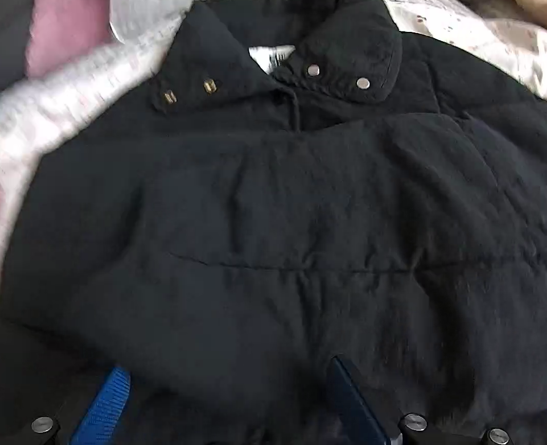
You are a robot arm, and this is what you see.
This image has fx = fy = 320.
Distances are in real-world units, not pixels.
- The spot at pixel 470,188 and the spot at pixel 366,201: distance? A rough figure will do.
- 0.07 metres
- Could you estimate how far the spot at pixel 278,230 is from the camera? A rough figure will do.
- 0.17 metres
- What distance is there between the spot at pixel 31,372 and the spot at pixel 278,230? A rough figure will do.
- 0.20 metres
- Estimate the true distance between the spot at pixel 296,266 and the spot at pixel 152,62. A rough figure will do.
- 0.33 metres
